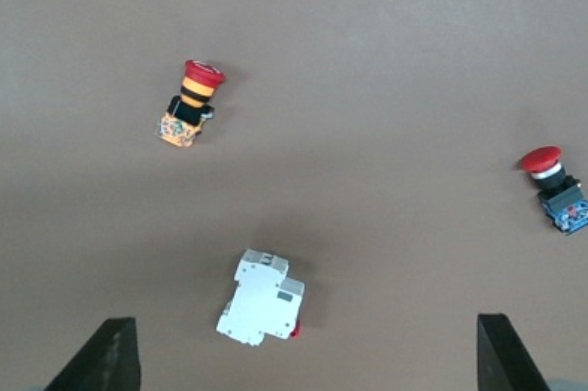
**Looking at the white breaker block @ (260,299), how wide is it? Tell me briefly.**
The estimated width of the white breaker block @ (260,299) is 2.5 in.

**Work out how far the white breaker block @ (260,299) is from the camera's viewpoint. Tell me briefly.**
The camera sees the white breaker block @ (260,299) at a depth of 21.0 in.

